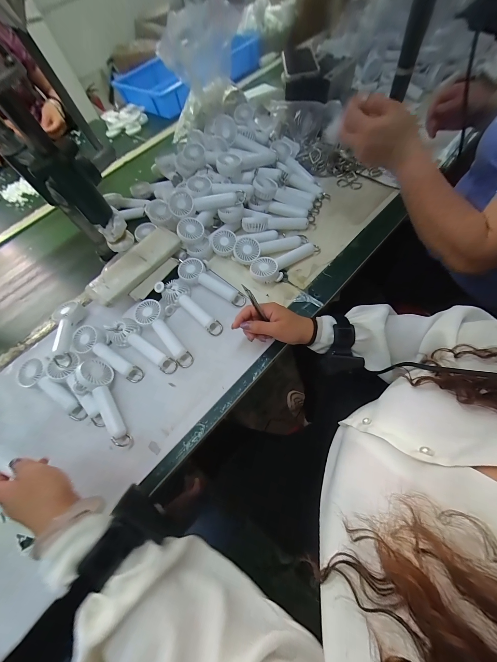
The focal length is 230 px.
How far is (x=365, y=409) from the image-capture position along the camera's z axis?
11.93 inches

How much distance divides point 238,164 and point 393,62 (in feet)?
2.222

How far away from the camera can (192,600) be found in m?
0.244

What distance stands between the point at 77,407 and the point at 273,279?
17.22 inches

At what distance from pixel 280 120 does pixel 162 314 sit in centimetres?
64.3

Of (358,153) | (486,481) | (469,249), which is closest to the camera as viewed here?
(486,481)

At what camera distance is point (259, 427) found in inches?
41.26

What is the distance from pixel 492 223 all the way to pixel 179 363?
54.9 centimetres

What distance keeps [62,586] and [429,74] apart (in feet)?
4.377

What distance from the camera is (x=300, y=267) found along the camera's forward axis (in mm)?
496

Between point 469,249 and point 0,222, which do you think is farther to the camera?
point 0,222

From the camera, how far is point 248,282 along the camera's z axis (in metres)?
0.498

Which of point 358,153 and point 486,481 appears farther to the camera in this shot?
point 358,153

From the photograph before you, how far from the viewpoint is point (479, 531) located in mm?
128

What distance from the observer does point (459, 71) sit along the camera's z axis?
71.8 centimetres

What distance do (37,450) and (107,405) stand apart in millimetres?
143

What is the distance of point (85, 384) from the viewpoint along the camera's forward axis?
399mm

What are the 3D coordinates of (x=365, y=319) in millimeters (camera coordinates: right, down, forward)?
(187, -18, 373)

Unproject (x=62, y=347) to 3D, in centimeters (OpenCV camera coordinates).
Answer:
(-34.7, 3.1, 43.6)

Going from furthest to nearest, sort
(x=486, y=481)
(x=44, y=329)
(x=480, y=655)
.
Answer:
1. (x=44, y=329)
2. (x=486, y=481)
3. (x=480, y=655)

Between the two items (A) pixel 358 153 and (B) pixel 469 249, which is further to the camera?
(A) pixel 358 153

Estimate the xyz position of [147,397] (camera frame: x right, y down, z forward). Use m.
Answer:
(-0.182, 0.120, 0.422)

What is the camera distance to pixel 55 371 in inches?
16.86
